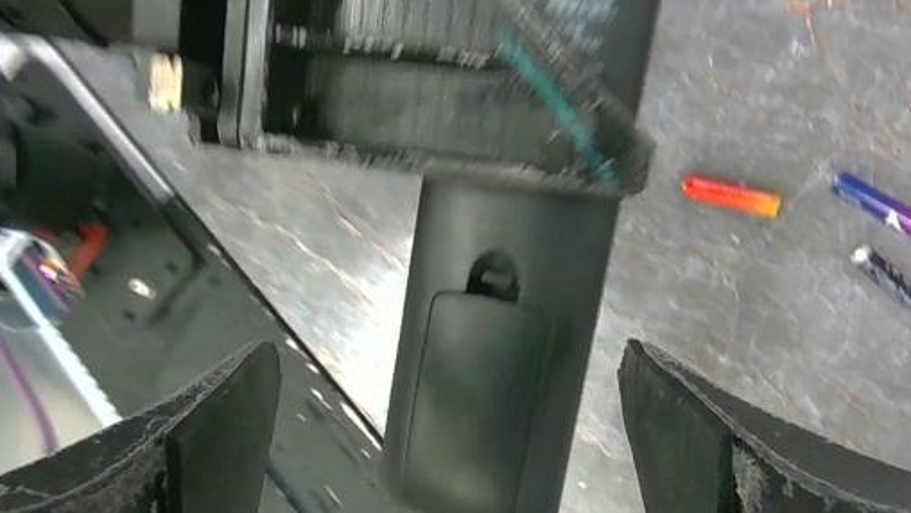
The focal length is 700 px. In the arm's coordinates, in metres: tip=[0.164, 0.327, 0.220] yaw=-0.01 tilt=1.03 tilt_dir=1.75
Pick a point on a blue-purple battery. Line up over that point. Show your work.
Blue-purple battery: at (904, 219)
Where the gripper would land: (458, 359)
Error right in the picture ≈ 0.144 m
Error up in the picture ≈ 0.057 m
Picture right, in the arm's axes = (cos(yaw), sin(yaw)) = (cos(-0.01), sin(-0.01)) = (1.000, -0.010)
Picture up, in the arm's axes = (-sin(yaw), cos(yaw)) = (0.010, 1.000)
Move = error right · picture right + error up · picture up = 0.144 · (1.000, -0.010) + 0.057 · (0.010, 1.000) = (0.145, 0.056) m
Goal = tip + move = (0.164, 0.327) + (0.145, 0.056) = (0.309, 0.383) m
Distance to move = √(0.145² + 0.056²) = 0.155 m
Lined up to begin with (within 0.02 m)? 0.155 ≥ 0.02, so no
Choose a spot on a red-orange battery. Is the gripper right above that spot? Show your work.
Red-orange battery: at (702, 191)
Where the gripper would land: (458, 359)
Error right in the picture ≈ 0.062 m
Error up in the picture ≈ 0.077 m
Picture right, in the arm's axes = (cos(yaw), sin(yaw)) = (cos(-0.01), sin(-0.01)) = (1.000, -0.010)
Picture up, in the arm's axes = (-sin(yaw), cos(yaw)) = (0.010, 1.000)
Move = error right · picture right + error up · picture up = 0.062 · (1.000, -0.010) + 0.077 · (0.010, 1.000) = (0.063, 0.076) m
Goal = tip + move = (0.164, 0.327) + (0.063, 0.076) = (0.227, 0.403) m
Distance to move = √(0.063² + 0.076²) = 0.099 m
Lined up (within 0.02 m)? 0.099 ≥ 0.02, so no
